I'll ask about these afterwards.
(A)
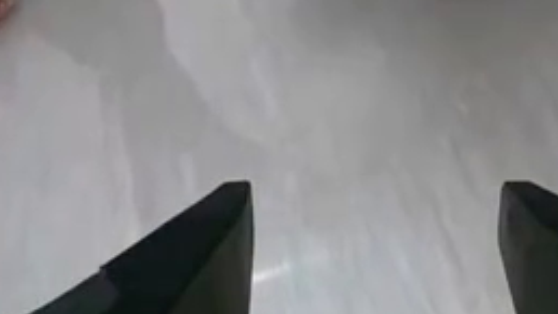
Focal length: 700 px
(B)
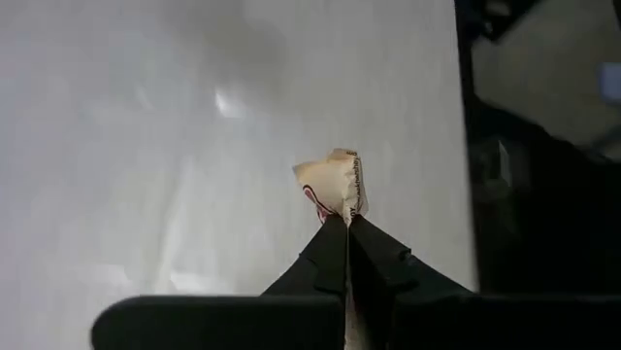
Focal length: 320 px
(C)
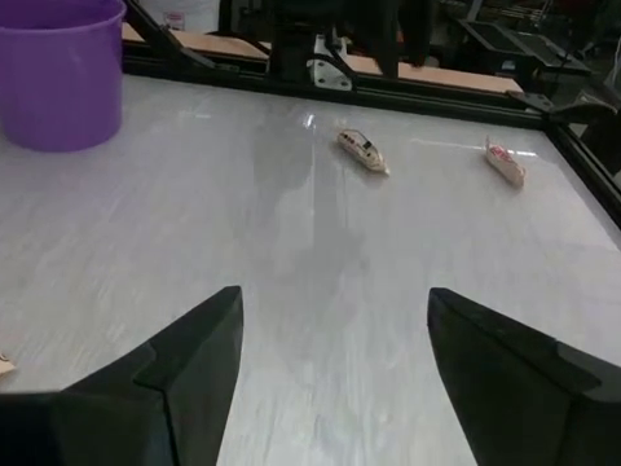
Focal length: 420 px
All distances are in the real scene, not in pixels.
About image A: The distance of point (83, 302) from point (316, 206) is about 8 inches.
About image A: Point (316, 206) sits 11 inches from the camera.
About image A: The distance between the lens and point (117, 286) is 3 inches.
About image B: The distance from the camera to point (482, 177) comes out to 12 inches.
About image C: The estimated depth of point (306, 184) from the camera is 16 inches.
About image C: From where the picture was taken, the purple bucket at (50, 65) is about 13 inches away.
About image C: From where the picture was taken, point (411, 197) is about 17 inches away.
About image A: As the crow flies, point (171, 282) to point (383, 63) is 10 inches.
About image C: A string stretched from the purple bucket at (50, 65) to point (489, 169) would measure 18 inches.
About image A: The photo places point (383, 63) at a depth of 12 inches.
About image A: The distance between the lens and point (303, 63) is 13 inches.
